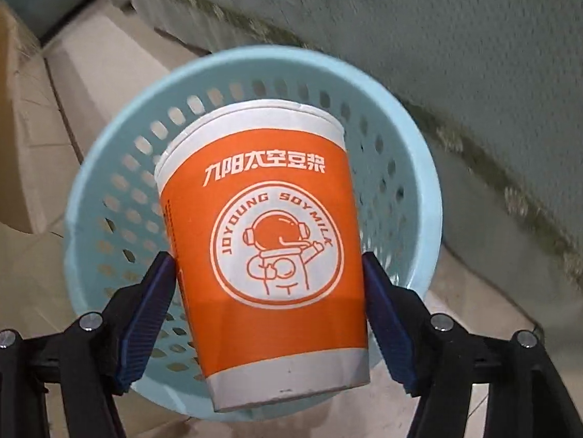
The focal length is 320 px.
Question: Which one's nearer, the blue basket or the orange soy-milk paper cup? Use a full sentence.
Answer: Depth-wise, of the blue basket and the orange soy-milk paper cup, the nearer is the orange soy-milk paper cup.

Question: Quick one: is the orange soy-milk paper cup under 0.04 m wide? (yes/no)
Answer: no

Question: dist the blue basket near (116, 234) to the orange soy-milk paper cup near (254, 185)? Report lengths in meters. Use a full sentence.
Answer: From the blue basket near (116, 234) to the orange soy-milk paper cup near (254, 185) it is 0.199 m.

